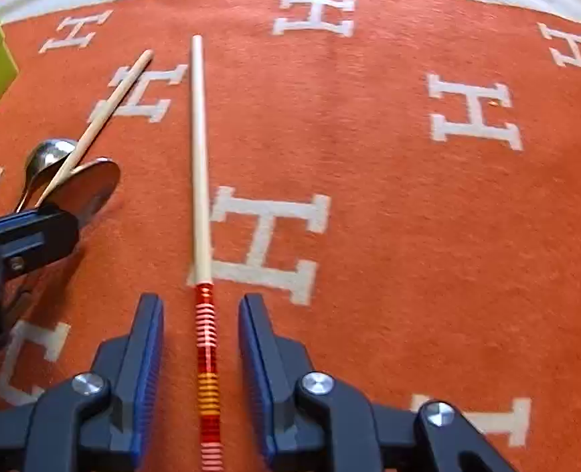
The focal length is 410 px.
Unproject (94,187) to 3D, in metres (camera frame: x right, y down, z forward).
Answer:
(-0.076, -0.018, 0.146)

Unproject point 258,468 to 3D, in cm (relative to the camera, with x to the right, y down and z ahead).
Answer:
(-0.6, 7.4, 11.6)

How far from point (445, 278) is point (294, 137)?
86mm

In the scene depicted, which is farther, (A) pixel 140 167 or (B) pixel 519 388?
(A) pixel 140 167

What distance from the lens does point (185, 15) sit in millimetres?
229

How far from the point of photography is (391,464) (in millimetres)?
78

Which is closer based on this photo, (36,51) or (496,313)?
(496,313)

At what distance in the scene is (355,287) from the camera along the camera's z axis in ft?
0.47

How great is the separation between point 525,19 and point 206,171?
9.00 inches

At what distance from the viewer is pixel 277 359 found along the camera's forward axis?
95 millimetres

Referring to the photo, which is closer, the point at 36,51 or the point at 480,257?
the point at 480,257

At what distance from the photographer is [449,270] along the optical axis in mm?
143

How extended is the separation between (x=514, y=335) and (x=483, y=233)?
41 mm

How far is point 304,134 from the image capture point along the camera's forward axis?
0.17 metres

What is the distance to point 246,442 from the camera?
12.0cm

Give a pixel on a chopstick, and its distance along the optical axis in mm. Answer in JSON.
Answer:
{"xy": [199, 153], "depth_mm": 169}

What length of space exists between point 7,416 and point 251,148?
0.14 meters

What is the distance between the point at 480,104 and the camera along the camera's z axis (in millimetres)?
177
